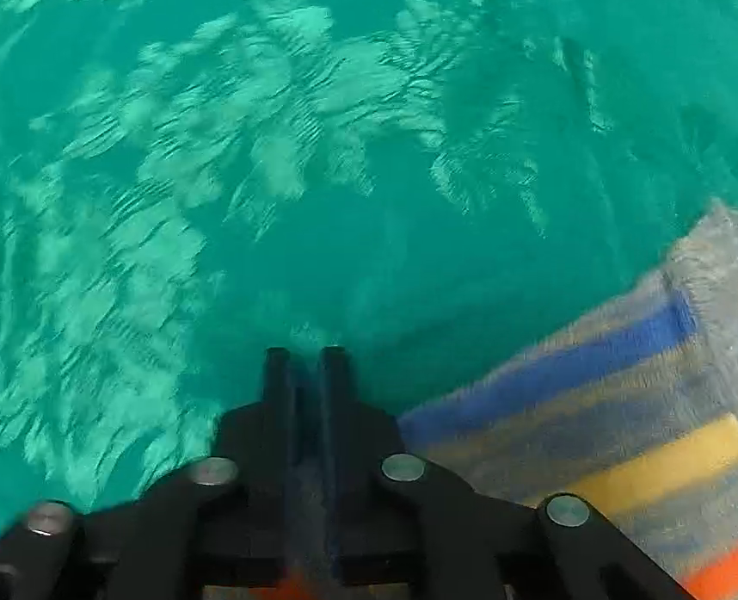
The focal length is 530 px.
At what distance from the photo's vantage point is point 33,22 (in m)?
0.161

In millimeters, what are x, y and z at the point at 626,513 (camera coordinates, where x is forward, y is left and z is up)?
(86, -49, -41)

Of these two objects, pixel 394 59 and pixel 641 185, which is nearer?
pixel 641 185

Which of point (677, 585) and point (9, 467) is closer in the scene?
point (677, 585)

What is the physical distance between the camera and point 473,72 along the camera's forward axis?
0.127 m

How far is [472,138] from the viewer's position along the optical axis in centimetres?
12.0

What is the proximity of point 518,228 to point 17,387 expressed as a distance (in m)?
0.122

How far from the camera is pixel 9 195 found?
12.7cm

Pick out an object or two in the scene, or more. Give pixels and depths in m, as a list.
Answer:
- green blanket (218, 89): 0.134 m

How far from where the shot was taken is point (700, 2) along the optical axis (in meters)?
0.131

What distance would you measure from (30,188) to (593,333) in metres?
0.150

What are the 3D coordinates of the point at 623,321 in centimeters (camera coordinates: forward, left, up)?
(10.0, -5.2, -0.6)

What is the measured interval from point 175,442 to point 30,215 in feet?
0.258

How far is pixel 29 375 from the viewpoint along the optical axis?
107 mm

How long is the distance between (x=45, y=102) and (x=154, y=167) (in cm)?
5.9

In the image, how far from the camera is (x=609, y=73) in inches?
4.85

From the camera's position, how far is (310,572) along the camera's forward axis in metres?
0.088

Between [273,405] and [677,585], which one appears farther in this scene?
[273,405]
